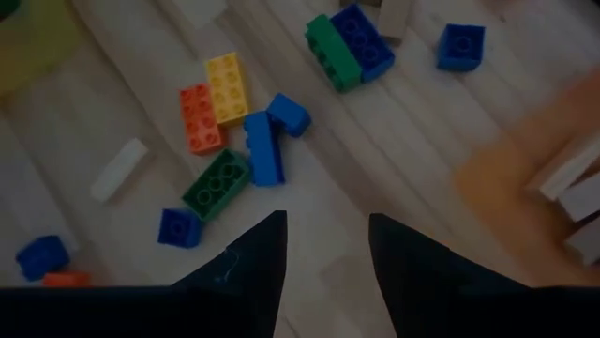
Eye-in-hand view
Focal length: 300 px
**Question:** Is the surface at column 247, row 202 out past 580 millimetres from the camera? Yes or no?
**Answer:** No.

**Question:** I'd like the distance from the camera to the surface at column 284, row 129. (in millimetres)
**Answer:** 293 millimetres.

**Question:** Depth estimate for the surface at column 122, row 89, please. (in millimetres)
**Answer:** 323 millimetres.

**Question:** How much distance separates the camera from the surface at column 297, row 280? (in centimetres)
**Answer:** 27.8 centimetres.

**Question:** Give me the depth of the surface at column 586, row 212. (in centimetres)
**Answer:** 23.4 centimetres.

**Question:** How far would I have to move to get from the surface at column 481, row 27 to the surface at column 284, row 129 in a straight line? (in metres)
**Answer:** 0.190 metres.

